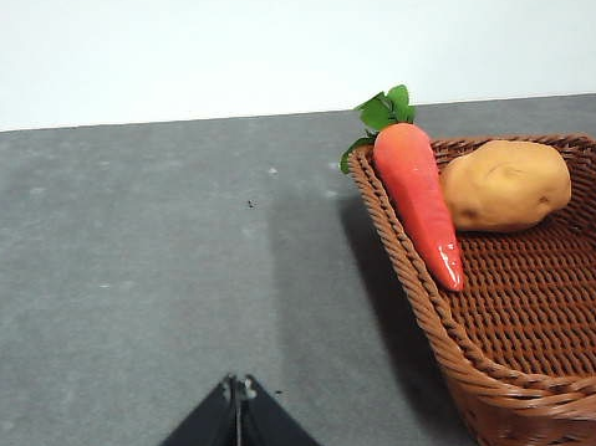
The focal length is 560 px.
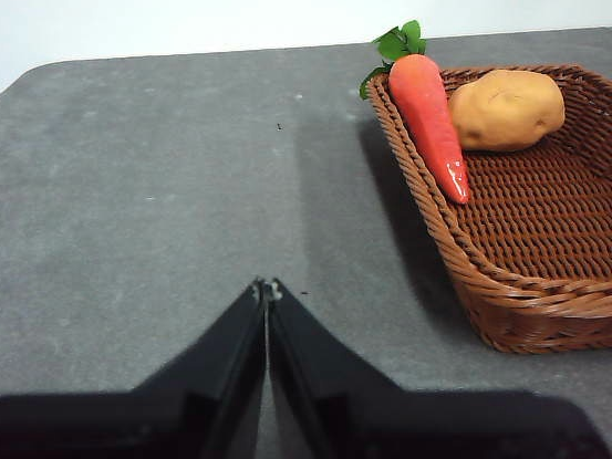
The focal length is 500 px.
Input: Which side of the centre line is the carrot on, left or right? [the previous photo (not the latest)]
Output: right
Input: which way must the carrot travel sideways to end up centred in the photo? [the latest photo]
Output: left
